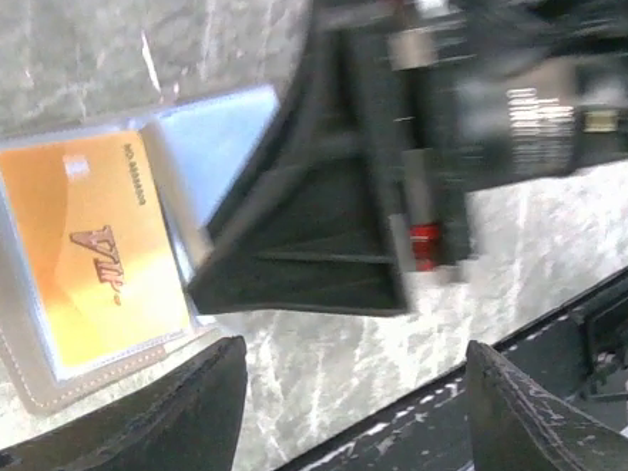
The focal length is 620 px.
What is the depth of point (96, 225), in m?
0.25
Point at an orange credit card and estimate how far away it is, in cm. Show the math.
Pixel: (77, 182)
Opposite edges: (66, 141), (127, 348)
Size in pixels = √((127 - 66)² + (348 - 141)²) = 216 px
Physical size ≈ 8.7 cm
Depth = focal length · physical size / size in pixels = 620 · 8.7 / 216 = 25.0 cm
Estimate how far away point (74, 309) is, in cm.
24.5
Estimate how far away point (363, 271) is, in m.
0.21
